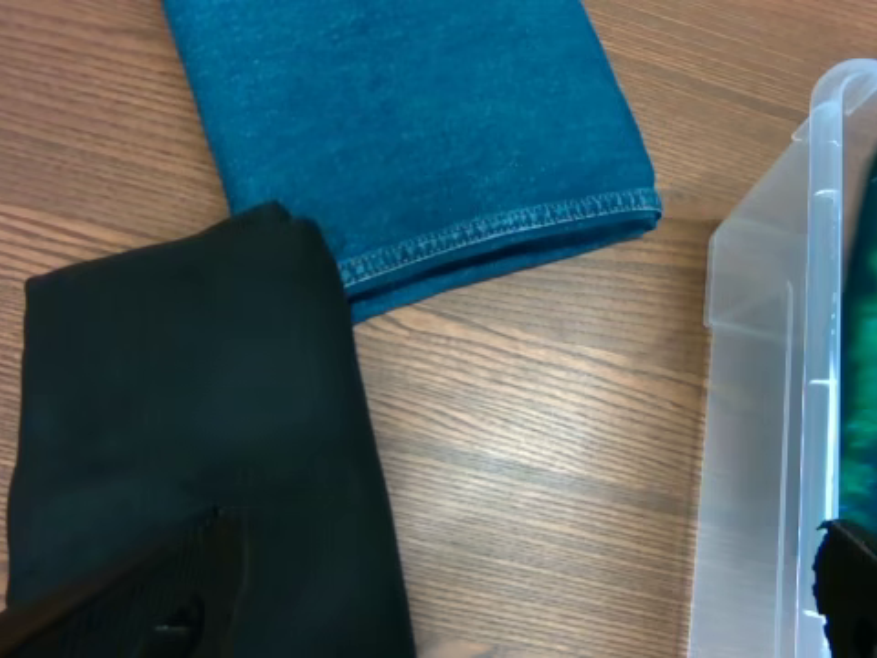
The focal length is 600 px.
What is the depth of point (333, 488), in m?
0.25
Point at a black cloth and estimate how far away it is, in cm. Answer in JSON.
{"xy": [194, 410], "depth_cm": 24.6}
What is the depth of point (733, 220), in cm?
34.9
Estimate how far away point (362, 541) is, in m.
0.26
